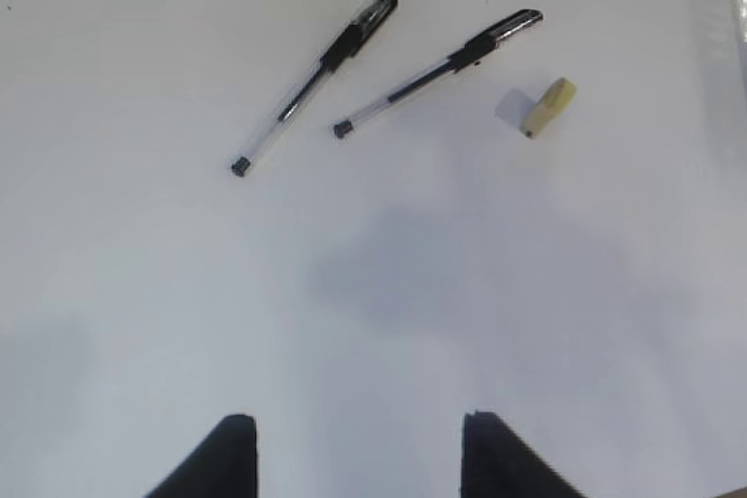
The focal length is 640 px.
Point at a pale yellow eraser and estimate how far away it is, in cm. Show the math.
Position in the image: (561, 91)
Edges: (529, 136), (569, 82)
Apparent span = √((569 − 529)² + (136 − 82)²) = 67 px
Real span ≈ 3.7 cm
Distance from the camera = focal length × real span ÷ apparent span = 640 × 3.7 ÷ 67 = 35.3 cm
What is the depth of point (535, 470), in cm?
9.5
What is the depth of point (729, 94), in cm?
41.1
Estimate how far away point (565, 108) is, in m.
0.391
